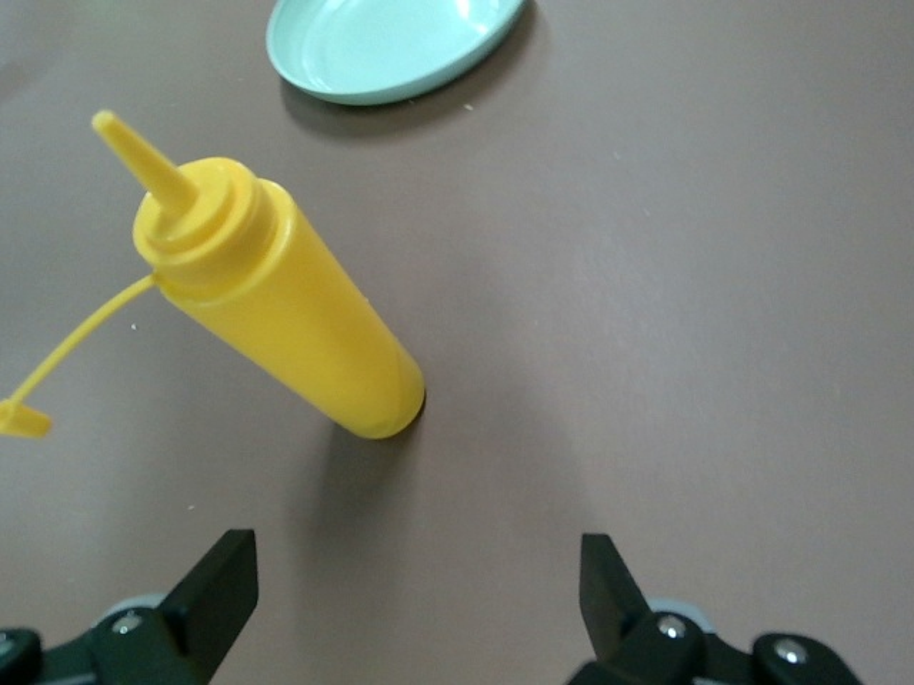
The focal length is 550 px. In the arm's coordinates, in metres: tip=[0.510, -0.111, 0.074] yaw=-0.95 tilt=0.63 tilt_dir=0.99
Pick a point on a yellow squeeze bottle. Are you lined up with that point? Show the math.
Yellow squeeze bottle: pixel (294, 317)
Where the gripper would land if lowered vertically: (481, 566)
Error right in the image ≈ -0.031 m
Error up in the image ≈ 0.064 m
Image right, in the arm's axes = (cos(yaw), sin(yaw)) = (cos(-0.95), sin(-0.95)) = (0.582, -0.813)
Image up, in the arm's axes = (-sin(yaw), cos(yaw)) = (0.813, 0.582)
Move = error right · image right + error up · image up = -0.031 · (0.582, -0.813) + 0.064 · (0.813, 0.582) = (0.034, 0.062) m
Goal = tip + move = (0.510, -0.111) + (0.034, 0.062) = (0.544, -0.049) m
Distance to move = √(0.034² + 0.062²) = 0.071 m
Lined up (within 0.02 m)? 0.071 ≥ 0.02, so no
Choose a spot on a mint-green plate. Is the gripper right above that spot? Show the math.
Mint-green plate: pixel (384, 43)
Where the gripper would land if lowered vertically: (481, 566)
Error right in the image ≈ -0.060 m
Error up in the image ≈ 0.355 m
Image right, in the arm's axes = (cos(yaw), sin(yaw)) = (cos(-0.95), sin(-0.95)) = (0.582, -0.813)
Image up, in the arm's axes = (-sin(yaw), cos(yaw)) = (0.813, 0.582)
Move = error right · image right + error up · image up = -0.060 · (0.582, -0.813) + 0.355 · (0.813, 0.582) = (0.254, 0.255) m
Goal = tip + move = (0.510, -0.111) + (0.254, 0.255) = (0.764, 0.144) m
Distance to move = √(0.254² + 0.255²) = 0.360 m
Lined up (within 0.02 m)? 0.360 ≥ 0.02, so no
